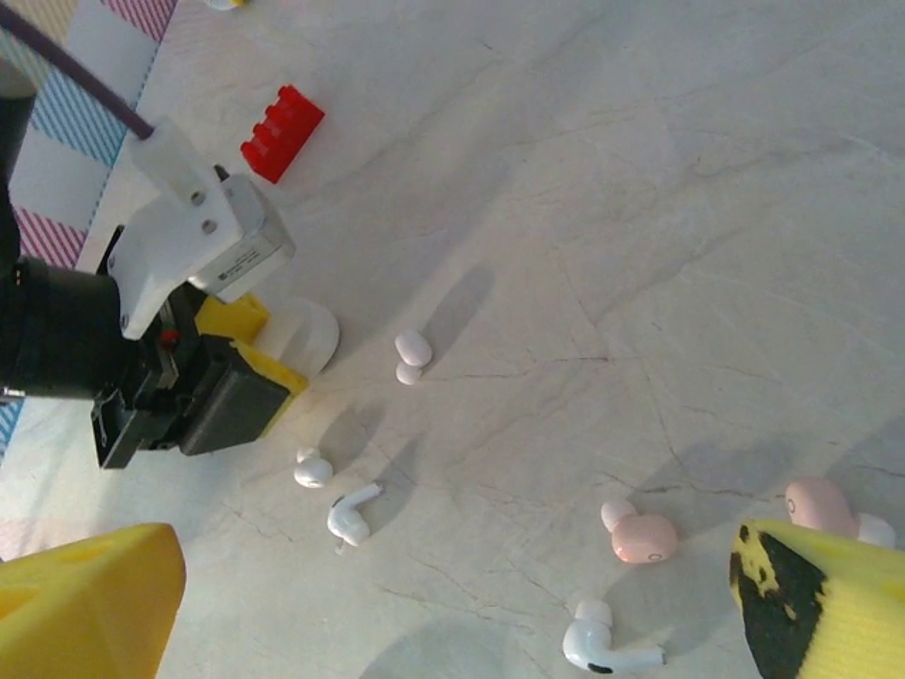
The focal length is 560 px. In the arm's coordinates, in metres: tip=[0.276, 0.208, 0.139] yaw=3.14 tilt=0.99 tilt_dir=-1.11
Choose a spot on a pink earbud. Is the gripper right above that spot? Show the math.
Pink earbud: pixel (639, 536)
Spot straight below the gripper: (656, 557)
Offset right in the image: about -0.004 m
Offset up in the image: about 0.006 m
Image right, in the arm's axes = (cos(yaw), sin(yaw)) = (cos(3.14), sin(3.14)) = (-1.000, 0.002)
Image up, in the arm's axes = (-sin(yaw), cos(yaw)) = (-0.002, -1.000)
Move = offset right * image right + offset up * image up = -0.004 * (-1.000, 0.002) + 0.006 * (-0.002, -1.000) = (0.004, -0.006) m
Target = tip + move = (0.276, 0.208) + (0.004, -0.006) = (0.280, 0.202) m
Length of the move = sqrt(0.004^2 + (-0.006)^2) = 0.007 m
Lined up (within 0.02 m)? 0.007 < 0.02, so yes
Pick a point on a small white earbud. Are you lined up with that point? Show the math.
Small white earbud: pixel (413, 354)
Spot straight below the gripper: (656, 557)
Offset right in the image: about -0.102 m
Offset up in the image: about 0.095 m
Image right, in the arm's axes = (cos(yaw), sin(yaw)) = (cos(3.14), sin(3.14)) = (-1.000, 0.002)
Image up, in the arm's axes = (-sin(yaw), cos(yaw)) = (-0.002, -1.000)
Move = offset right * image right + offset up * image up = -0.102 * (-1.000, 0.002) + 0.095 * (-0.002, -1.000) = (0.102, -0.095) m
Target = tip + move = (0.276, 0.208) + (0.102, -0.095) = (0.378, 0.113) m
Length of the move = sqrt(0.102^2 + (-0.095)^2) = 0.139 m
Lined up (within 0.02 m)? 0.139 >= 0.02, so no
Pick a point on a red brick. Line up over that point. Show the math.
Red brick: pixel (283, 132)
Spot straight below the gripper: (656, 557)
Offset right in the image: about -0.210 m
Offset up in the image: about 0.283 m
Image right, in the arm's axes = (cos(yaw), sin(yaw)) = (cos(3.14), sin(3.14)) = (-1.000, 0.002)
Image up, in the arm's axes = (-sin(yaw), cos(yaw)) = (-0.002, -1.000)
Move = offset right * image right + offset up * image up = -0.210 * (-1.000, 0.002) + 0.283 * (-0.002, -1.000) = (0.209, -0.283) m
Target = tip + move = (0.276, 0.208) + (0.209, -0.283) = (0.485, -0.075) m
Length of the move = sqrt(0.209^2 + (-0.283)^2) = 0.352 m
Already lined up (within 0.02 m)? 0.352 >= 0.02, so no
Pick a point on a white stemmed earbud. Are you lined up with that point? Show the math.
White stemmed earbud: pixel (351, 512)
Spot straight below the gripper: (656, 557)
Offset right in the image: about -0.142 m
Offset up in the image: about 0.023 m
Image right, in the arm's axes = (cos(yaw), sin(yaw)) = (cos(3.14), sin(3.14)) = (-1.000, 0.002)
Image up, in the arm's axes = (-sin(yaw), cos(yaw)) = (-0.002, -1.000)
Move = offset right * image right + offset up * image up = -0.142 * (-1.000, 0.002) + 0.023 * (-0.002, -1.000) = (0.142, -0.023) m
Target = tip + move = (0.276, 0.208) + (0.142, -0.023) = (0.418, 0.185) m
Length of the move = sqrt(0.142^2 + (-0.023)^2) = 0.144 m
Lined up (within 0.02 m)? 0.144 >= 0.02, so no
